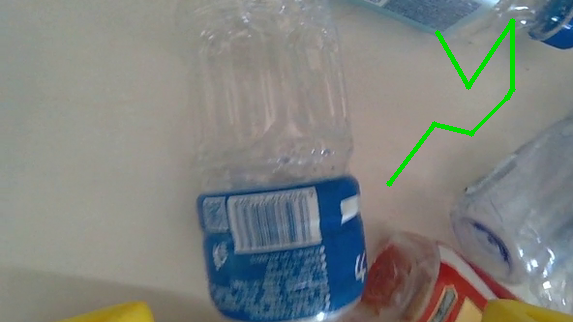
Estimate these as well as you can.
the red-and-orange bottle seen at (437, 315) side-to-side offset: Right 0.045 m.
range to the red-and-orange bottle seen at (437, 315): 0.140 m.
